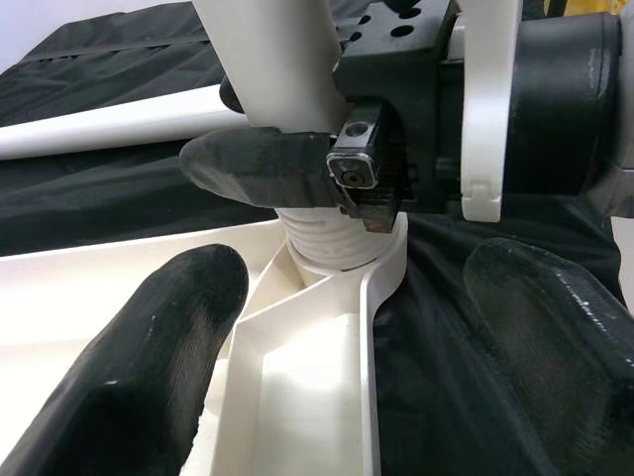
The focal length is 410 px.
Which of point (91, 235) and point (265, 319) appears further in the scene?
point (91, 235)

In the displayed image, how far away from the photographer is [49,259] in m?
0.201

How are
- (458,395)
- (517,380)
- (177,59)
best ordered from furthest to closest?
(177,59) > (458,395) > (517,380)

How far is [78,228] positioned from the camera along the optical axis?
0.252 metres

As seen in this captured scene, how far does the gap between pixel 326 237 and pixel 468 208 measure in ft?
0.210

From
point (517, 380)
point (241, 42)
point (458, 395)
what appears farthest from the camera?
point (458, 395)

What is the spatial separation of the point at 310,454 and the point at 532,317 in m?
0.103

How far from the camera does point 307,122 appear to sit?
12.3 centimetres

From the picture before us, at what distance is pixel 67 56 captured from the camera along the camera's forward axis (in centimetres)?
54.8

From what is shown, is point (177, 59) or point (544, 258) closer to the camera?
point (544, 258)

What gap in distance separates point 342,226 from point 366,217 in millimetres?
31

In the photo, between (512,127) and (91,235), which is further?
(91,235)

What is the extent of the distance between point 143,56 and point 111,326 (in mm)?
509

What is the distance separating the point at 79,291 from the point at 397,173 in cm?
17.9

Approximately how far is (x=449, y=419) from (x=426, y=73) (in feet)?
0.369

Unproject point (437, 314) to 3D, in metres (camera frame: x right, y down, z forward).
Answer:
(0.047, 0.032, 0.162)

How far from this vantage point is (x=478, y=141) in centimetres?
8.8

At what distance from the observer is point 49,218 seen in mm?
255

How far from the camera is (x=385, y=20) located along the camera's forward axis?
0.103 m

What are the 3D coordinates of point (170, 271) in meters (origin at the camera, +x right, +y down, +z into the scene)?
(-0.029, 0.007, 0.078)

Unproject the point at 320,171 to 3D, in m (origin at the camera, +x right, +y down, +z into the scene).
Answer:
(0.000, -0.018, 0.112)

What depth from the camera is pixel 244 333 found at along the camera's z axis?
0.531 feet

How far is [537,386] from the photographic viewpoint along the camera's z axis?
0.071 metres
